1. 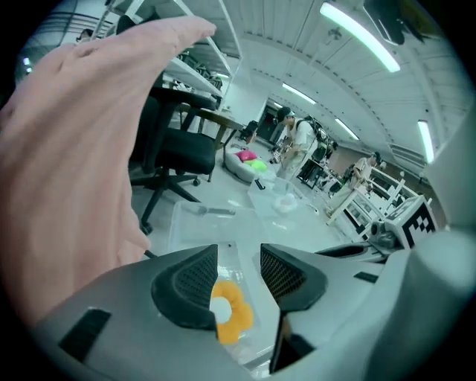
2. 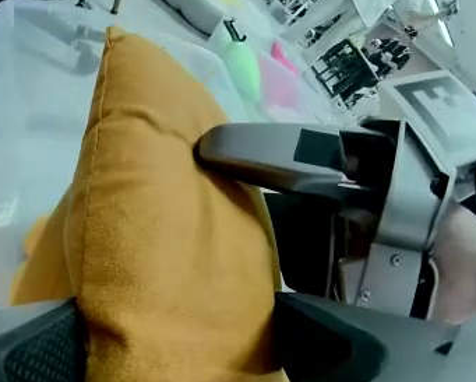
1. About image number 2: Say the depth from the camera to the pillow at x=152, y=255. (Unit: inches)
2.5 in.
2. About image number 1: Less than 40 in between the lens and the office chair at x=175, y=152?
Yes.
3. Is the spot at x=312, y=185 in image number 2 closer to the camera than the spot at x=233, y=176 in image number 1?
Yes.
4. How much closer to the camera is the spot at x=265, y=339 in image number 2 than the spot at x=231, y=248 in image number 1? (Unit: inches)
23.7 in.
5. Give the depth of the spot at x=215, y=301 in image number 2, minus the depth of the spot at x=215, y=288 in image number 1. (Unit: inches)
-13.8 in.
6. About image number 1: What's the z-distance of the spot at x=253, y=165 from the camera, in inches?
62.6 in.
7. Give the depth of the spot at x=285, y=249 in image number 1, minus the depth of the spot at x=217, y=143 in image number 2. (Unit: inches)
-1.1 in.
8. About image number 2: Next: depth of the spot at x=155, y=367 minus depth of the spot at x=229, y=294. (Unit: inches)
-1.0 in.
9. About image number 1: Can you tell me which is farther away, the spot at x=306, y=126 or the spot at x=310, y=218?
The spot at x=310, y=218.
